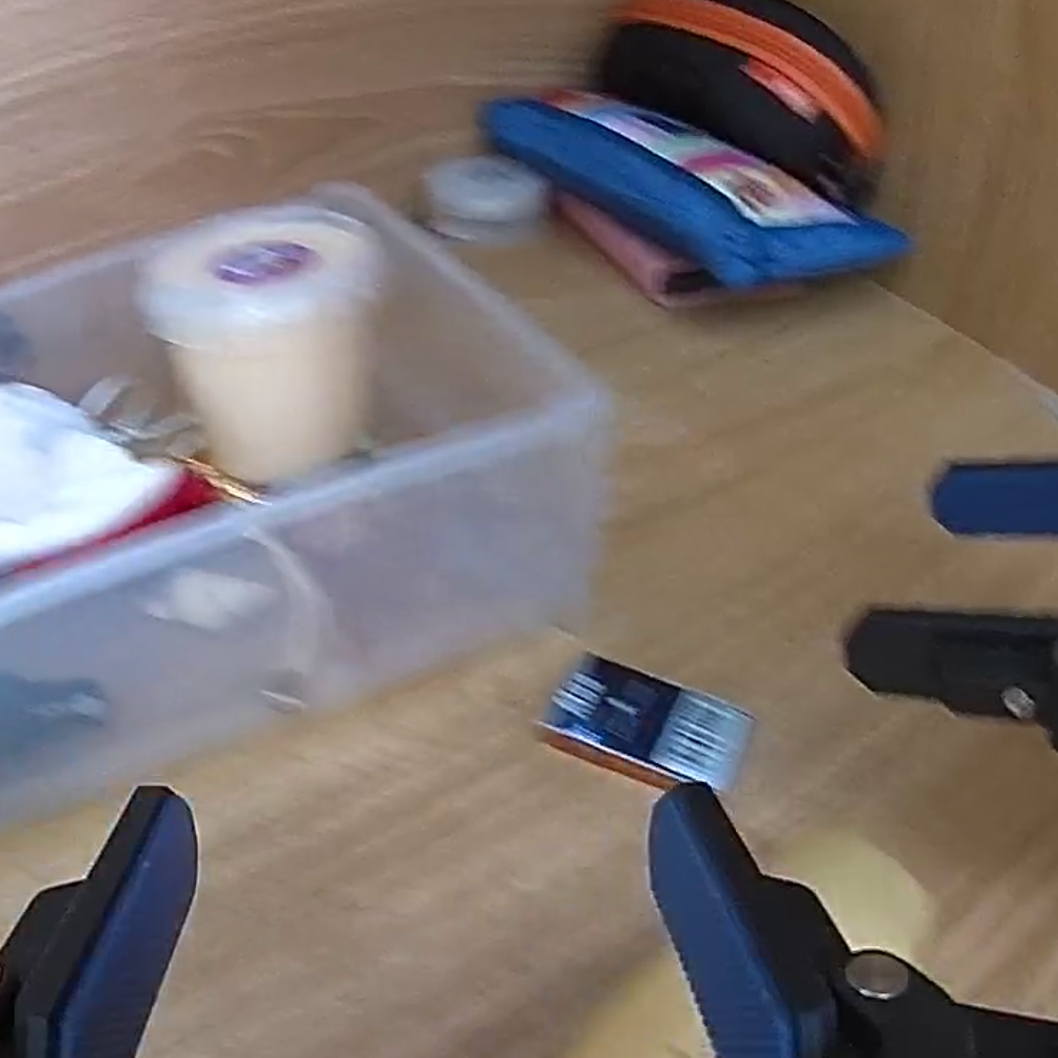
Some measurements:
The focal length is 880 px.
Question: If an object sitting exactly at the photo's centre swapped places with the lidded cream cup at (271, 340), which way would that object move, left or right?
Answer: left

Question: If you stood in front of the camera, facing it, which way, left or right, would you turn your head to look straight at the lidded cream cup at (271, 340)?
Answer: right

